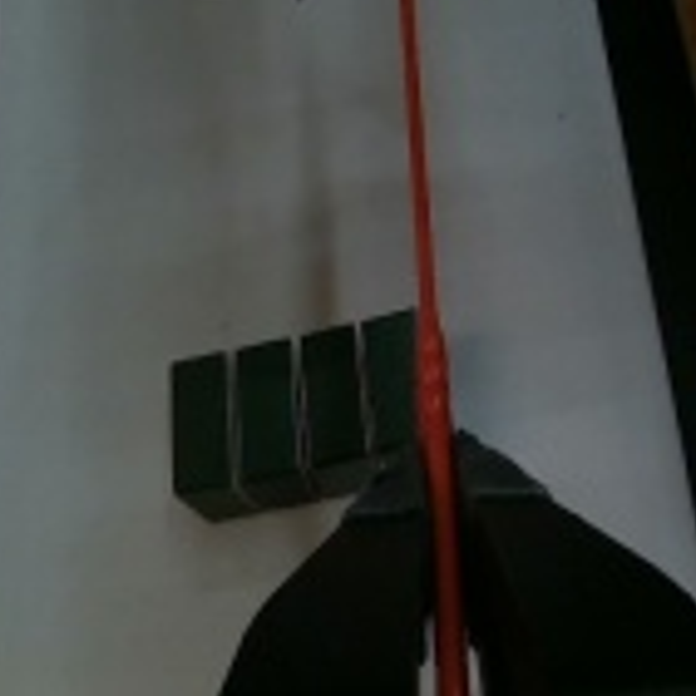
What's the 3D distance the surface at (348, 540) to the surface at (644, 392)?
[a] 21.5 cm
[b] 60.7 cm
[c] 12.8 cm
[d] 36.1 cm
[a]

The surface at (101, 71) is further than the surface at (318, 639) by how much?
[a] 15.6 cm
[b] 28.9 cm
[b]

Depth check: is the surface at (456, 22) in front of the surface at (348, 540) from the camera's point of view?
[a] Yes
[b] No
[b]

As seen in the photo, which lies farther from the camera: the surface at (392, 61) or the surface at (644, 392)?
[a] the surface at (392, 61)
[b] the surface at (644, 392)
[a]

